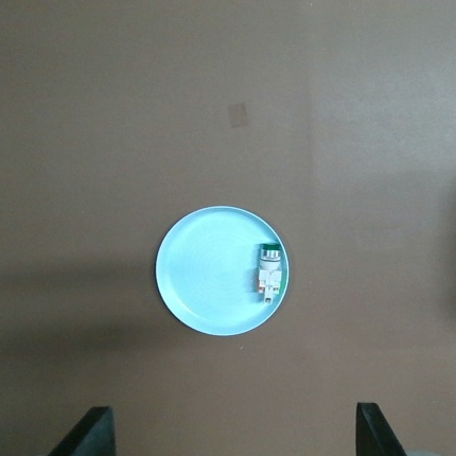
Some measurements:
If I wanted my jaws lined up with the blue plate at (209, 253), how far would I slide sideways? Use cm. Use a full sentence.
Measured left/right from the fingertips, the blue plate at (209, 253) sits 6.7 centimetres left.
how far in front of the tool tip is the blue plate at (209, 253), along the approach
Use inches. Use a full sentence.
Along the tool axis, the blue plate at (209, 253) sits beyond the tool tip by 16.6 inches.
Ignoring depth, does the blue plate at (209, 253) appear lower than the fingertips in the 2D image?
No.
